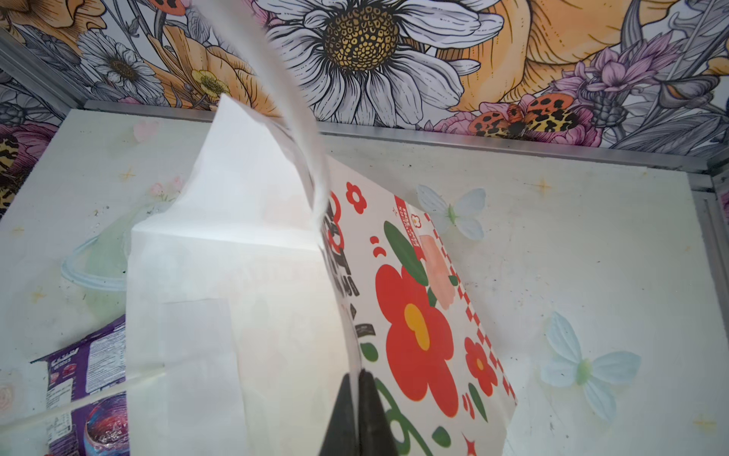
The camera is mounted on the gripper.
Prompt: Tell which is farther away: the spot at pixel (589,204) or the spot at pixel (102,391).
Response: the spot at pixel (589,204)

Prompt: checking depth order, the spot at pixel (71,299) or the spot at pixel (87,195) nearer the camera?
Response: the spot at pixel (71,299)

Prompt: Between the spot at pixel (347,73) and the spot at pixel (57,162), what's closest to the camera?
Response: the spot at pixel (347,73)

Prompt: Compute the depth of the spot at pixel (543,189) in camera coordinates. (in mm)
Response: 388 millimetres

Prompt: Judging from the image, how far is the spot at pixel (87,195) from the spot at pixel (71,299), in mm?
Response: 175 millimetres

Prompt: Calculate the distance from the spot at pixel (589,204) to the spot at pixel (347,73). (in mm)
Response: 402 millimetres

